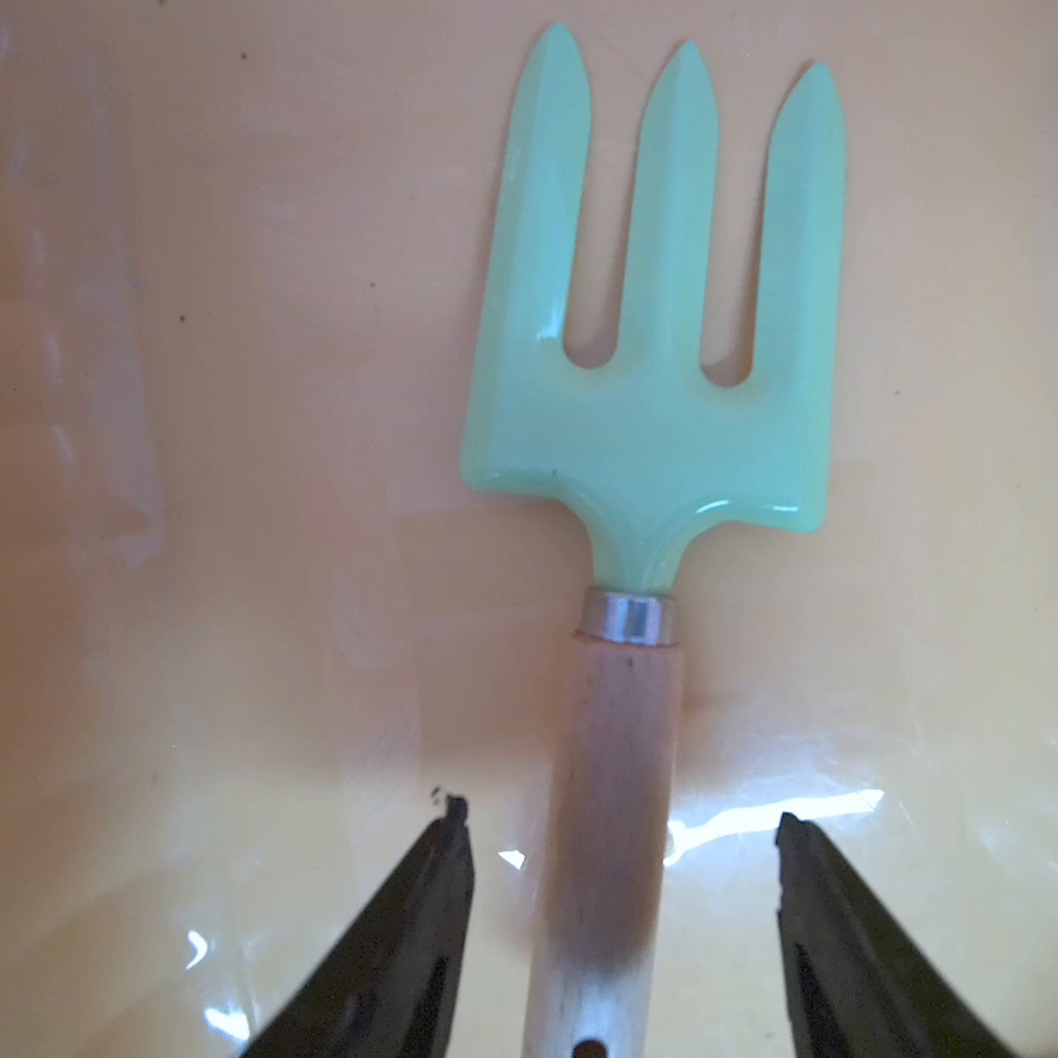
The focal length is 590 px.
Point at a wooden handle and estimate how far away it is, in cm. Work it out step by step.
Position in the image: (589, 986)
Edges: (549, 845), (662, 858)
Apparent size = √((662 − 549)² + (858 − 845)²) = 114 px
Actual size ≈ 2.0 cm
Distance = focal length × actual size / apparent size = 590 × 2.0 / 114 = 10.4 cm
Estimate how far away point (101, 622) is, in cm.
12.3
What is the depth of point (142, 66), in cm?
12.0
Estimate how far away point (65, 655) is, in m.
0.117
